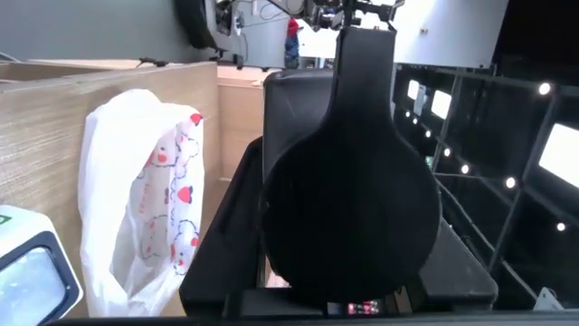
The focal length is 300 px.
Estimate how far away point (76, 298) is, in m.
0.308
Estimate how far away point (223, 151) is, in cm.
86.4
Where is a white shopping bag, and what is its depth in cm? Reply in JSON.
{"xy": [139, 202], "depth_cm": 50.6}
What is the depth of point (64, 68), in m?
0.759
